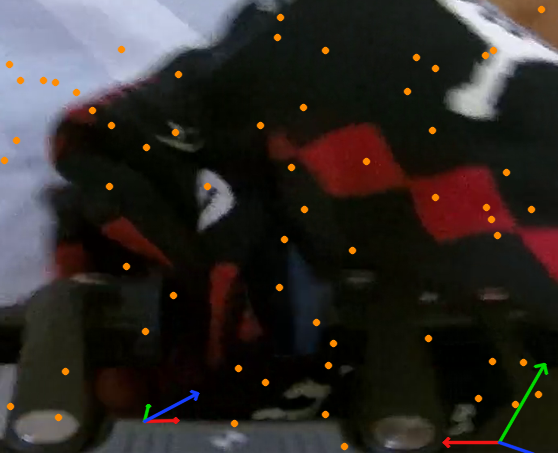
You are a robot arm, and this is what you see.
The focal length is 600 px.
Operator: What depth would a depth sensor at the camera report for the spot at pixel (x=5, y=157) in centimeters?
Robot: About 21.4 cm.
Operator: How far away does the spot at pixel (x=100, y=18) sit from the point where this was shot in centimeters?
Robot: About 27.7 cm.
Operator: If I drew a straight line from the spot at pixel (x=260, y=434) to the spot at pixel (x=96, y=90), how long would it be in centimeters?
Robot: About 21.3 cm.
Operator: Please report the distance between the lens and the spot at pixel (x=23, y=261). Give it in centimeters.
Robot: About 19.0 cm.
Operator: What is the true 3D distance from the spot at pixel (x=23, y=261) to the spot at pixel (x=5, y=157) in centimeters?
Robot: About 4.8 cm.
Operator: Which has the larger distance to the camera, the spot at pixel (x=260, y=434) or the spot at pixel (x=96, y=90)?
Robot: The spot at pixel (x=96, y=90).
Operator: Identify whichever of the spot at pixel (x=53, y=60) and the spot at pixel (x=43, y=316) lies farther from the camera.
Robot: The spot at pixel (x=53, y=60).
